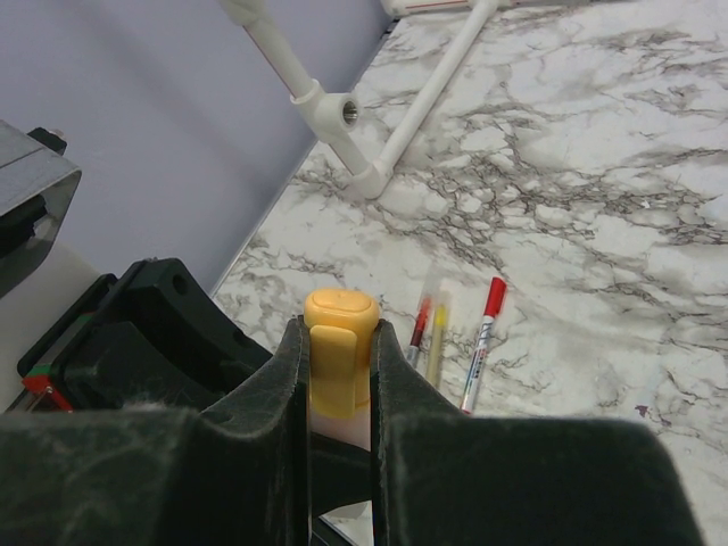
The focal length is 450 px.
How far apart are the point at [274, 419] and the point at [131, 288] in real space, point to point? -> About 102 millimetres.
Which one is deeper in the image, the point at [327, 272] or the point at [553, 216]? -> The point at [327, 272].
How far does the point at [407, 258] lie from the point of view of this shot? -> About 513 millimetres.
So how far away from us is the point at [345, 243] in this picture? -> About 566 millimetres.
